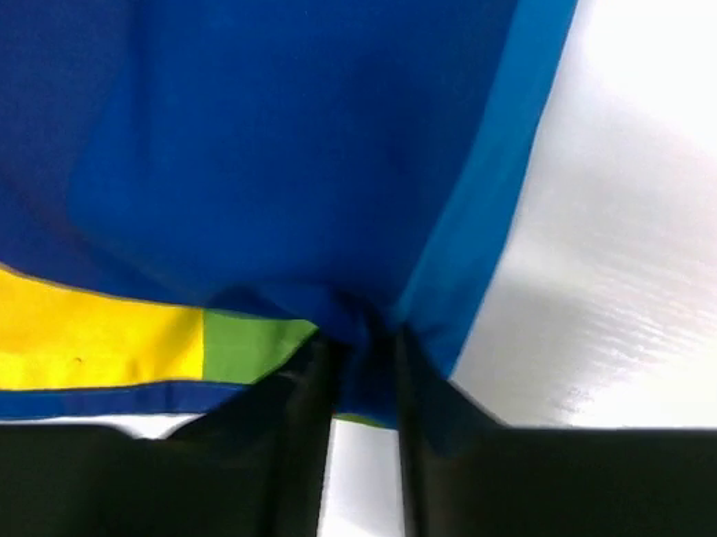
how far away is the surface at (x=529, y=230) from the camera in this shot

I'd say 14.0 cm.

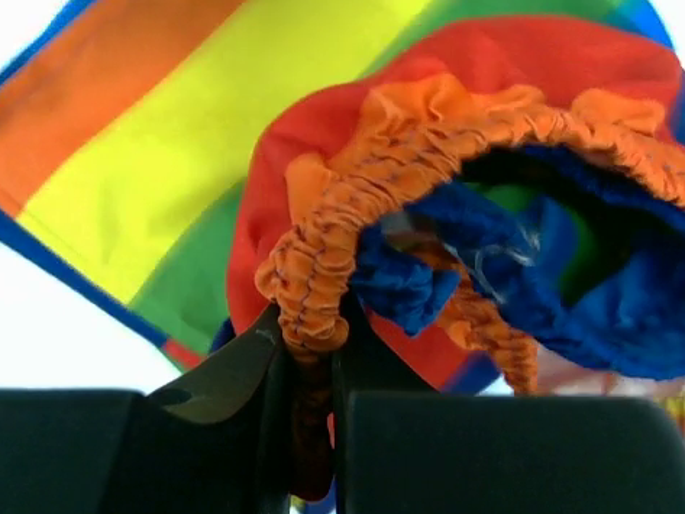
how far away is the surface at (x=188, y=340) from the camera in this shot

I'd say 30.7 cm.

